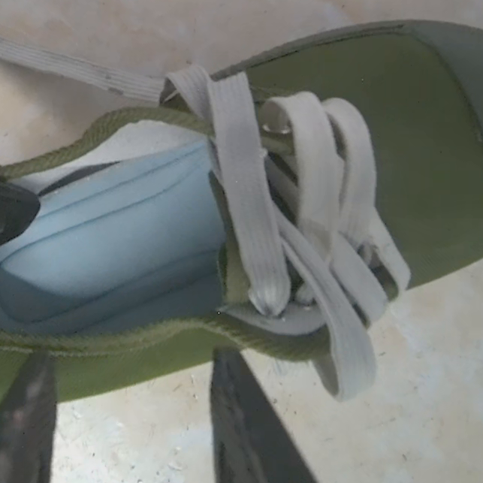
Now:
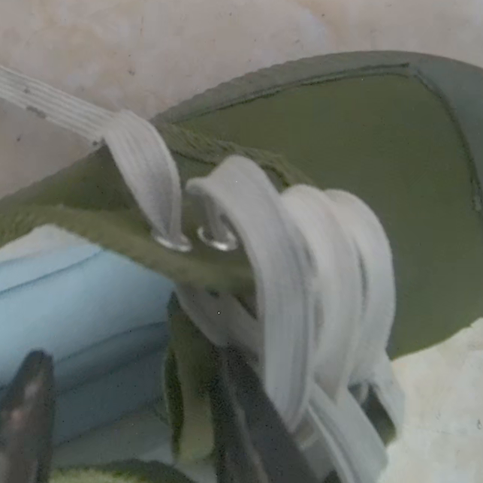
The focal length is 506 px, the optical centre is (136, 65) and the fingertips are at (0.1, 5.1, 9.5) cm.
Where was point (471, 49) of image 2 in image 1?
[476, 25]
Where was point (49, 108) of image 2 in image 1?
[125, 87]
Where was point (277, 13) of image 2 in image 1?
[304, 7]
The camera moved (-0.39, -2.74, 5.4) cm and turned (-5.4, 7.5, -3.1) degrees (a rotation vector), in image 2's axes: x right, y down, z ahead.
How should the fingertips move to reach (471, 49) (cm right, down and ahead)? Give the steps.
Match in image 1: (476, 25)
Lens distortion: small
Corrected for the turn = (476, 25) rotated by (5.4, -7.5, 3.1) degrees = (393, -3)
Parallax in x = 393 - 471 = -78 px
Pixels from centre = 393 - 136 = 257 px
Depth = (focal length × move right - pixels from centre × move ahead) / parallax = (506 × (-0.39) - 257 × 5.4) / (-78) = (-197.34 - 1387.8) / (-78) = -1585.14 / (-78) = 20.3 cm
Right of the camera = (x - centre x) × depth / focal length = (471 - 136) × 20.3 / 506 = 13.4 cm
Down from the camera = (y - centre y) × depth / focal length = (49 - 65) × 20.3 / 506 = -0.6 cm
Offset = (right, down, depth) - fingertips = (13.4, -0.6, 20.3) - (0.1, 5.1, 9.5) = (13.3, -5.7, 10.8) cm
If I closed now, would that point be between the fingertips? no
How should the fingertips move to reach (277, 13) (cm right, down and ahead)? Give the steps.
Match in image 1: (304, 7)
Lens distortion: small
Corrected for the turn = (304, 7) rotated by (5.4, -7.5, 3.1) degrees = (239, -32)
Parallax in y = -32 - 13 = -45 px
Pixels from centre = -32 - 65 = -97 px
Depth = (focal length × move down - pixels from centre × move ahead) / parallax = (506 × (-2.74) - (-97) × 5.4) / (-45) = (-1386.44 - (-523.8)) / (-45) = -862.64 / (-45) = 19.2 cm
Right of the camera ≈ 5.4 cm
Down from the camera ≈ -1.8 cm
Offset = (right, down, depth) - fingertips = (5.4, -1.8, 19.2) - (0.1, 5.1, 9.5) = (5.3, -6.9, 9.7) cm
If I closed now, would that point be between the fingertips? no
